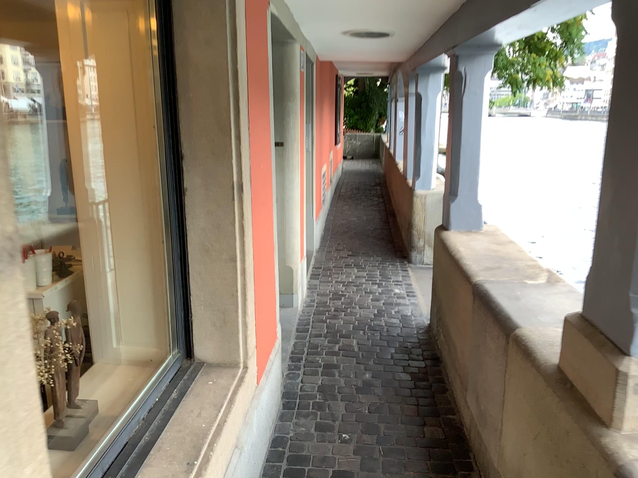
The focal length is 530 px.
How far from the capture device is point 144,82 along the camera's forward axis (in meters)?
1.87

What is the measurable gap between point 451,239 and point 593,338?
1902 millimetres

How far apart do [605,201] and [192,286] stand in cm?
139

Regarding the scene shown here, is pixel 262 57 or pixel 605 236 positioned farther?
pixel 262 57

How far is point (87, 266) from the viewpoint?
2.20 meters

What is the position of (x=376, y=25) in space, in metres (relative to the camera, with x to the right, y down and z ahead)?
(0.43, -1.46, 3.61)

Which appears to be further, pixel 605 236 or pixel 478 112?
pixel 478 112

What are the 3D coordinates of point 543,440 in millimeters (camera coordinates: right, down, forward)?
(682, 599, 1573)

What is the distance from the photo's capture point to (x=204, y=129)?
184 centimetres

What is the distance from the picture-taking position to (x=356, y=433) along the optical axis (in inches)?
99.2

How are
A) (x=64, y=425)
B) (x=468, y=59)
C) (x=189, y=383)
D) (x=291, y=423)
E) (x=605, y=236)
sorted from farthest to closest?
(x=468, y=59), (x=291, y=423), (x=189, y=383), (x=64, y=425), (x=605, y=236)

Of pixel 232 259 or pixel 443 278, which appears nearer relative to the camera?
pixel 232 259

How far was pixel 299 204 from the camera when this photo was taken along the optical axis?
13.7ft

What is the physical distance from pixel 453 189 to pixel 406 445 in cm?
168

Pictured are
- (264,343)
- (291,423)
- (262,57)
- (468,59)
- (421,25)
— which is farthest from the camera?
(421,25)

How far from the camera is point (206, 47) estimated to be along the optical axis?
177 cm

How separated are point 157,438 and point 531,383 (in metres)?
1.17

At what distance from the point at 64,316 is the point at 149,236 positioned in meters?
0.48

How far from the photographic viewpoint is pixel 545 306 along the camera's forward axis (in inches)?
83.1

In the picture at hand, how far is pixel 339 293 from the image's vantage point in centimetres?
455

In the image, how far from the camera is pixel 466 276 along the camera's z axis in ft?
8.46

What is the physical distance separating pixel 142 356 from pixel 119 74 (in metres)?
1.10

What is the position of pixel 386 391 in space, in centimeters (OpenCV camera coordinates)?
(40, 84, 292)
